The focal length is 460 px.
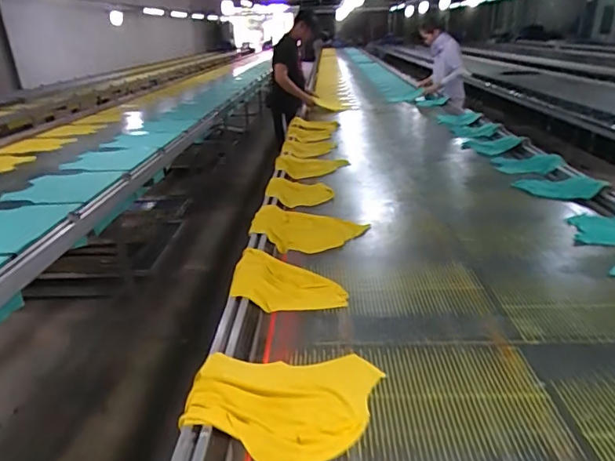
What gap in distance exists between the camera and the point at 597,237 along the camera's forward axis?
147.3 cm

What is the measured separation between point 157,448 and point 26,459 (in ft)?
1.826

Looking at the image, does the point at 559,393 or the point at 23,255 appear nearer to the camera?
the point at 559,393

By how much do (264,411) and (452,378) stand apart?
379 millimetres

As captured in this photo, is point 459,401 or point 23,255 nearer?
point 459,401

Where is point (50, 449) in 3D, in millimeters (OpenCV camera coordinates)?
(-1065, 909, 1906)

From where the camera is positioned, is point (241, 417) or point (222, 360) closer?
point (241, 417)

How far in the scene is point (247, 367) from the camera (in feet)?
3.075

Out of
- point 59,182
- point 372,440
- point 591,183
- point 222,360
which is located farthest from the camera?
point 59,182

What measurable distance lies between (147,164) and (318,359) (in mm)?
2123

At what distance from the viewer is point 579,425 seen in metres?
0.805

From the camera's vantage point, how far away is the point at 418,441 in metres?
0.790

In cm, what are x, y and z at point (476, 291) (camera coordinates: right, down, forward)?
(44.9, 16.2, 122.1)

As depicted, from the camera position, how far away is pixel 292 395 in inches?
34.79

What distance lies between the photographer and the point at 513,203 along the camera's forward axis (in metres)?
1.928

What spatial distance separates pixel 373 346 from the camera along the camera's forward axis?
1.028 meters

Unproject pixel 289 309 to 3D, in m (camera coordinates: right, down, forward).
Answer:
(-0.046, 0.205, 1.194)

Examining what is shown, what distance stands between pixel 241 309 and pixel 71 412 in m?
1.469

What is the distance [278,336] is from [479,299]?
1.715 ft

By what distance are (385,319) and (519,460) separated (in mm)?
451

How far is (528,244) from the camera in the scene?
151.4 cm

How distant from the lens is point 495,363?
3.191 feet

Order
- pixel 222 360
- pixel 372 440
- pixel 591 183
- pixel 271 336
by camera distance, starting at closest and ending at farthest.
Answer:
pixel 372 440
pixel 222 360
pixel 271 336
pixel 591 183
